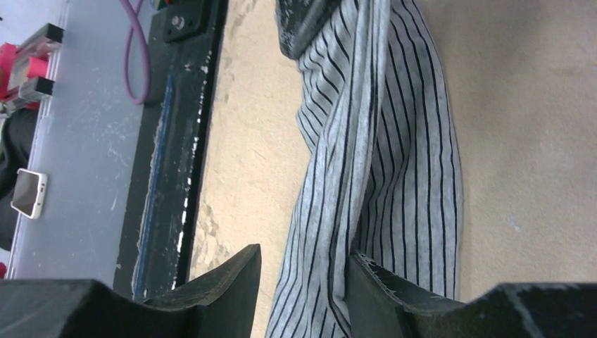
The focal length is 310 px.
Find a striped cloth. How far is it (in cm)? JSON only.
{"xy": [378, 207], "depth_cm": 16.6}
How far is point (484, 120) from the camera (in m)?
0.15
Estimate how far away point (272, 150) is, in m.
0.23
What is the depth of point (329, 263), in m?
0.14
